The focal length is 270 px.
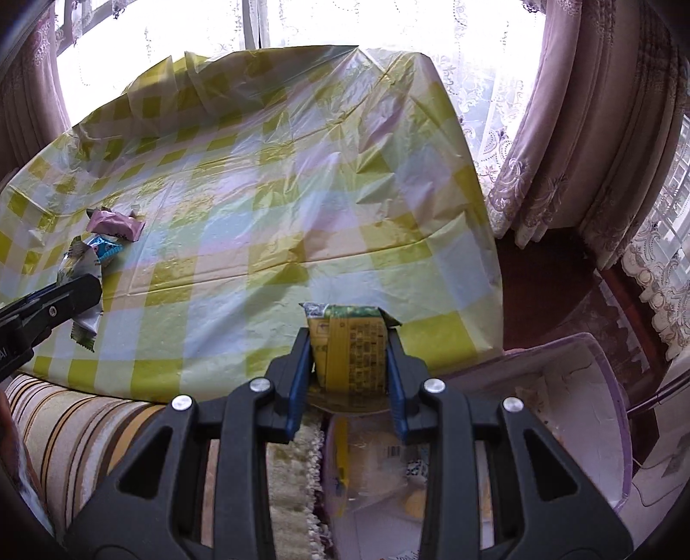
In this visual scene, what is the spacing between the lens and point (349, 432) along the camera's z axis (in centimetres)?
20.1

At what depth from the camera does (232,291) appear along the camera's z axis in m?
0.215

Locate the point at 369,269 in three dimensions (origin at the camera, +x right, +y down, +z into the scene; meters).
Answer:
(0.021, -0.009, 0.228)

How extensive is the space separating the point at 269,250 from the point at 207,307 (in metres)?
0.078

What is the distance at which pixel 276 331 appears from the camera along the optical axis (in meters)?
0.194

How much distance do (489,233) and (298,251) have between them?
171mm

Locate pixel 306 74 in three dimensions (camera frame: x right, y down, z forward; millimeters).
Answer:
(-83, -433, 435)

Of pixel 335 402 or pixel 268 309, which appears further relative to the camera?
pixel 268 309

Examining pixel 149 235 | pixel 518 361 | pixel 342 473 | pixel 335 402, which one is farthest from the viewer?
pixel 149 235

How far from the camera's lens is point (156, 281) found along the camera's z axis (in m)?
0.220

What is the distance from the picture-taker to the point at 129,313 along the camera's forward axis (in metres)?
0.197

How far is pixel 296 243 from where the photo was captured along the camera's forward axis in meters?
0.243

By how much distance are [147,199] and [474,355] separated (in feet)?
1.520

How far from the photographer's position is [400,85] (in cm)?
26.3

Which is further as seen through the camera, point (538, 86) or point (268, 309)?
point (538, 86)

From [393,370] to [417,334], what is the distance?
11.0 centimetres

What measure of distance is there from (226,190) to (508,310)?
1.035 m

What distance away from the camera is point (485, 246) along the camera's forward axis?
0.204m

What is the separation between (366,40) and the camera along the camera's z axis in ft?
1.753

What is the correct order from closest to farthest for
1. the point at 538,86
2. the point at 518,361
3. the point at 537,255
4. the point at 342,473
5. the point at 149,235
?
the point at 342,473 < the point at 518,361 < the point at 149,235 < the point at 538,86 < the point at 537,255

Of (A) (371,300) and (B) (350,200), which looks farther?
(B) (350,200)

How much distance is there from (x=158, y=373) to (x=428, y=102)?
369 mm

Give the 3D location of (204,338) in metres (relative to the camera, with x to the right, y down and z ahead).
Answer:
(-0.112, 0.048, 0.188)
